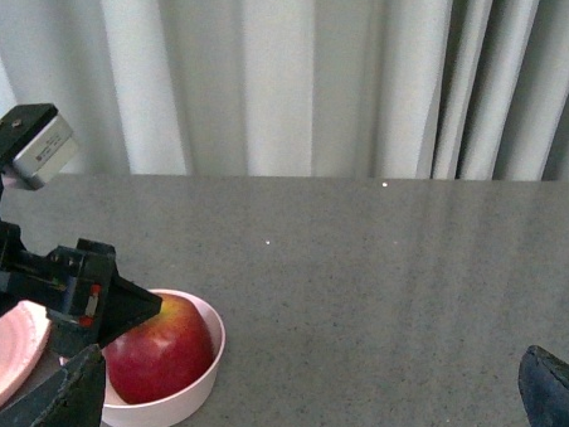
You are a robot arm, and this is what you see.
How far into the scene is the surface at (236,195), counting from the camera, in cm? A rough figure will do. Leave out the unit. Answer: 69
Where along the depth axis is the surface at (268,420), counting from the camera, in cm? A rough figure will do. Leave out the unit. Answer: 36
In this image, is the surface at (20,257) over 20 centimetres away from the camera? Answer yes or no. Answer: Yes
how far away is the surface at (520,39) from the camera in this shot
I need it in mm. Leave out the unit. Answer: 595
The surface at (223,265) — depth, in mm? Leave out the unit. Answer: 538
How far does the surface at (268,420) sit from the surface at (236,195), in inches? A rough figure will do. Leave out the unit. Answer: 15
